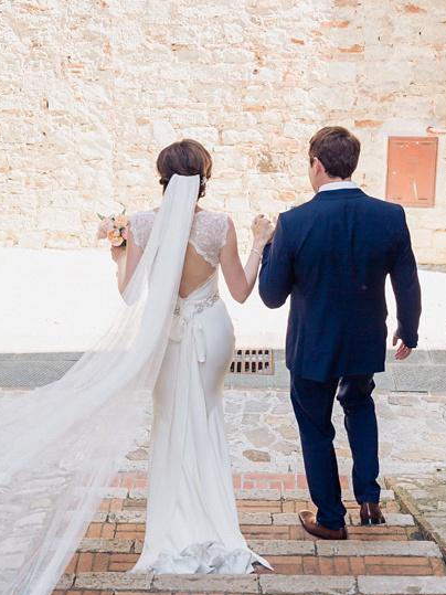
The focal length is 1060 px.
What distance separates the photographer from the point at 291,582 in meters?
4.02

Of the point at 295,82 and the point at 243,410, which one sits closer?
the point at 243,410

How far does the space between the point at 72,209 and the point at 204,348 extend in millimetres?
6249

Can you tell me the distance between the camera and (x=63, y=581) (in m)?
4.10

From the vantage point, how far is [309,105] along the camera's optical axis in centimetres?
992

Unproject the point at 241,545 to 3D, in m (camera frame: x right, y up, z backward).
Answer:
(0.08, -1.04, -4.50)

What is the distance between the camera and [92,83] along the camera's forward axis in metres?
10.0

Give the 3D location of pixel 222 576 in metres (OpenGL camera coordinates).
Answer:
(0.00, -1.08, -4.16)

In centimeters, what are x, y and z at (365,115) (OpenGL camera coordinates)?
(135, 172, -992)

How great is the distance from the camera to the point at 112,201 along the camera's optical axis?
1050cm

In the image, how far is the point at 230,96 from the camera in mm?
9980

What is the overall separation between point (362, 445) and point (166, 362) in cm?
98

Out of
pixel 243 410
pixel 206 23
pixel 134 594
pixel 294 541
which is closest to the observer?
pixel 134 594

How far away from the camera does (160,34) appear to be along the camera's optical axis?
983 centimetres

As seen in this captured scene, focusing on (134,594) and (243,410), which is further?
(243,410)

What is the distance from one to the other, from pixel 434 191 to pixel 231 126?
2.04 m

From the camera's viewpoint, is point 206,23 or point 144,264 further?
point 206,23

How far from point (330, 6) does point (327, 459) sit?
6009mm

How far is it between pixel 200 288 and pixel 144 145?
596cm

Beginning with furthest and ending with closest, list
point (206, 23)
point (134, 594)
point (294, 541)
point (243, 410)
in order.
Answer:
point (206, 23), point (243, 410), point (294, 541), point (134, 594)

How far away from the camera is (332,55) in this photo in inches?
383

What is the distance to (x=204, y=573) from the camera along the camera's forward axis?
4372mm

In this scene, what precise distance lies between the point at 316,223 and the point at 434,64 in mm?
6045
